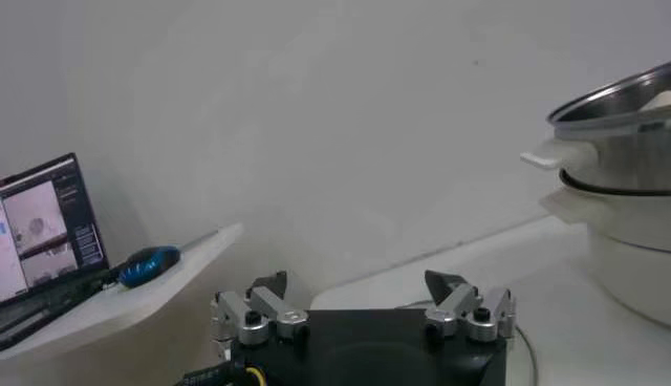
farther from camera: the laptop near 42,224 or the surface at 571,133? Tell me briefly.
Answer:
It's the laptop near 42,224.
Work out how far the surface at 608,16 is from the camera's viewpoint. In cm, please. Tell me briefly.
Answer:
That's 58.4cm.
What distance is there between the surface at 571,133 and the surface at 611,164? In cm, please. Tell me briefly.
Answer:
I'd say 4.7cm.
